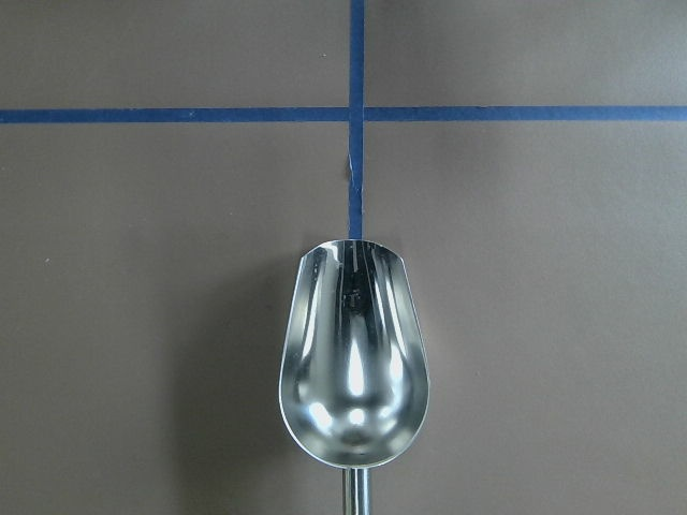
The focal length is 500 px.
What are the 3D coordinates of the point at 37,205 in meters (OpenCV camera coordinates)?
(-0.223, -0.037, 0.360)

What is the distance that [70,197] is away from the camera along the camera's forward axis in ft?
1.177

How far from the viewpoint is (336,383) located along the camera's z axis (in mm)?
328

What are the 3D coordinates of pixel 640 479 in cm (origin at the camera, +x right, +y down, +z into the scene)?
(21.3, 16.1, 35.5)

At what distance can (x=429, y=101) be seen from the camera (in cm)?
35.1

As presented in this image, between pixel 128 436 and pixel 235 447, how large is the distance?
8.0 cm

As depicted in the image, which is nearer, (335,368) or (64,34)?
(335,368)

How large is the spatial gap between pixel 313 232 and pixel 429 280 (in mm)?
90

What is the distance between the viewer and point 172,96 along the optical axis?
355mm

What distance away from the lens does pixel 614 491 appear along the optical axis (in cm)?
35.6

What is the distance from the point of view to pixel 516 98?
349 millimetres

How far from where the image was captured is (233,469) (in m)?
0.362

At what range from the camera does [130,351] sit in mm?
362

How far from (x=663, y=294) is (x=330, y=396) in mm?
246

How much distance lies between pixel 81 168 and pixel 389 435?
285mm

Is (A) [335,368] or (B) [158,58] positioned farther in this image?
(B) [158,58]

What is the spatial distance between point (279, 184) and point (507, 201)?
0.162m

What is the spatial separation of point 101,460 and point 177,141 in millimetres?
241

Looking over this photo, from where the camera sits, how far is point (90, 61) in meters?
0.355

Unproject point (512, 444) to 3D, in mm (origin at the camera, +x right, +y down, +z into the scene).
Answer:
(121, 136, 357)
